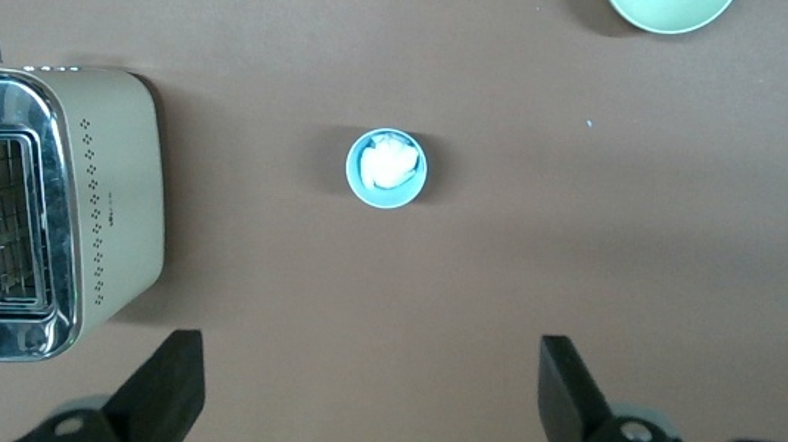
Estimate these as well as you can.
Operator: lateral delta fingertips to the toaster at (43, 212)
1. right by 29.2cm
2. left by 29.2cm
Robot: 2.
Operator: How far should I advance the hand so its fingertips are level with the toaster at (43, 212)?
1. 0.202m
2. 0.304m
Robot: 2.
